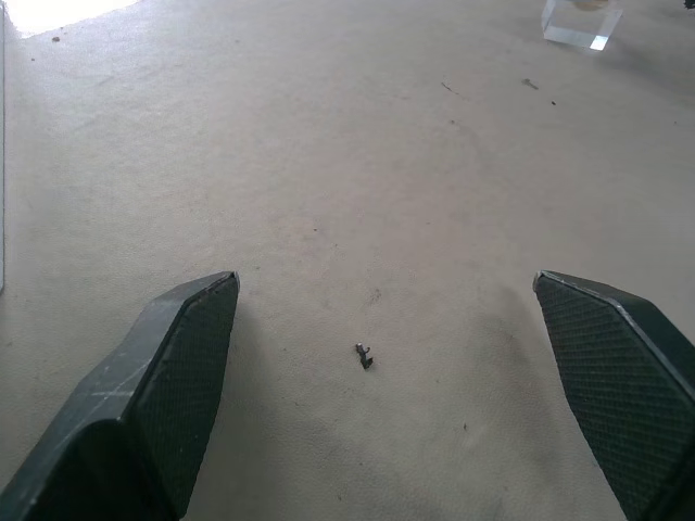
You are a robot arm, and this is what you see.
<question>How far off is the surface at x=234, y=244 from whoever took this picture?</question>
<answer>115 mm.</answer>
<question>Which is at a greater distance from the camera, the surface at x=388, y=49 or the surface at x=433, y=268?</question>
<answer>The surface at x=388, y=49.</answer>
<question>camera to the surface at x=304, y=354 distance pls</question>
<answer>98 mm.</answer>
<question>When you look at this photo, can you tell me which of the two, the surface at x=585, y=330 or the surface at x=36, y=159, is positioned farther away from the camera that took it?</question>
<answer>The surface at x=36, y=159.</answer>
